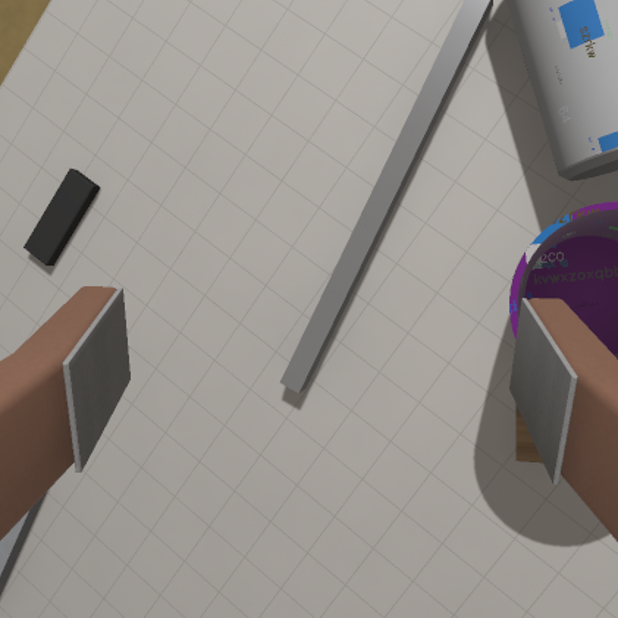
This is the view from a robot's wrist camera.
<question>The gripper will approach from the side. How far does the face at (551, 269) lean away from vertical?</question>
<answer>About 90°.</answer>
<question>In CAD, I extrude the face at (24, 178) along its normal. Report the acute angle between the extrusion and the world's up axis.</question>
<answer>About 0°.</answer>
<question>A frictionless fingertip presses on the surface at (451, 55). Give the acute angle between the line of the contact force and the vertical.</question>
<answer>About 1°.</answer>
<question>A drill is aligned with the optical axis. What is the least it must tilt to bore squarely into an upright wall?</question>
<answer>About 74°.</answer>
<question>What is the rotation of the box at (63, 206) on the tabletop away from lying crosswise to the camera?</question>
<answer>About 55°.</answer>
